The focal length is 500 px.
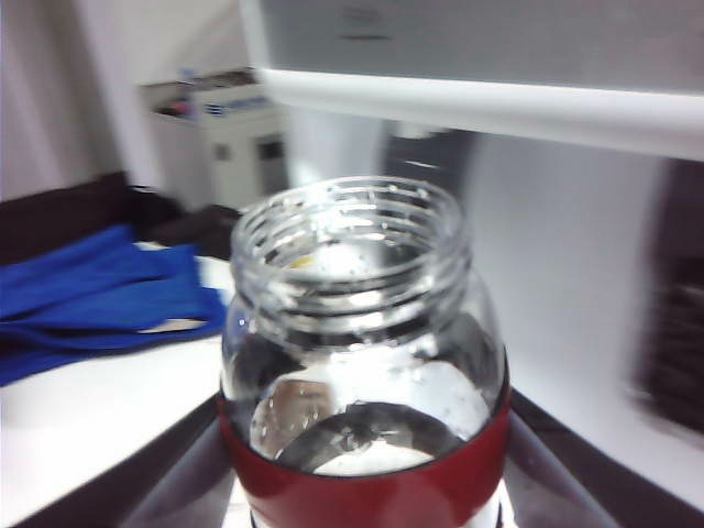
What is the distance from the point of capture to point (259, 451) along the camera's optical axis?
82 mm

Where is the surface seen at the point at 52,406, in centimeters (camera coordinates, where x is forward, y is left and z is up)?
(36.6, 22.3, -10.4)

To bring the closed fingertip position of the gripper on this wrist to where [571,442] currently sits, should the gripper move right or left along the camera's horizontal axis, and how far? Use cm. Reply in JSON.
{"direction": "right", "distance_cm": 4.2}

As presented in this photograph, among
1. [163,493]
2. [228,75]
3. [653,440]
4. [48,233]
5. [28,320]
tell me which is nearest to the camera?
[163,493]

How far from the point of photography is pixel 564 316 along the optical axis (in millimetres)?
193

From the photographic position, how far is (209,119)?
4.915 ft

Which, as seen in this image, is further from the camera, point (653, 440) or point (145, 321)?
point (145, 321)

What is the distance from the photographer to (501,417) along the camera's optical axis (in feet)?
0.284

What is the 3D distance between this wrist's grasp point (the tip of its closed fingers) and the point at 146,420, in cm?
29.4

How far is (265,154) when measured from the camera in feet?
5.420

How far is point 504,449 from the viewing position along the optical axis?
90 millimetres

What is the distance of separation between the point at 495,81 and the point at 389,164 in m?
0.077

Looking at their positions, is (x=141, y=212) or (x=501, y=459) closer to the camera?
(x=501, y=459)

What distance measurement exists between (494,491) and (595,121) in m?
0.079

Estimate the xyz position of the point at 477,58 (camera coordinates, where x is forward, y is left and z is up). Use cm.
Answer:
(12.6, -3.0, 5.1)

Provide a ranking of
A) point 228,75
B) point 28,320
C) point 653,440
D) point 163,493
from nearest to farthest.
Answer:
point 163,493
point 653,440
point 28,320
point 228,75

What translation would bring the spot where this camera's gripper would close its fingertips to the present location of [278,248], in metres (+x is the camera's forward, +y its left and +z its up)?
(0.002, 0.007, 0.040)

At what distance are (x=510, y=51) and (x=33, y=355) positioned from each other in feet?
1.397

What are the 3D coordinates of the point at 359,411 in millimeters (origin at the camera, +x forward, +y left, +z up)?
(78, 0, -23)

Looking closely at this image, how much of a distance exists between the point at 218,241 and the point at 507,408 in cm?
52.1

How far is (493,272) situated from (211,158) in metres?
1.462

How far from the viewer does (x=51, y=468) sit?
0.314m

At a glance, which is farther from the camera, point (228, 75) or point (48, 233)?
point (48, 233)

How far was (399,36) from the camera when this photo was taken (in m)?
0.141

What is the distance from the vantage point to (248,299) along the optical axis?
84mm

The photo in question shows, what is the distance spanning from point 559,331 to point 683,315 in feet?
0.224

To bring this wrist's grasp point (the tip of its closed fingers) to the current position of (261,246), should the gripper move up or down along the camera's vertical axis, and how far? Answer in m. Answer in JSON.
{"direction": "up", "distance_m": 0.040}
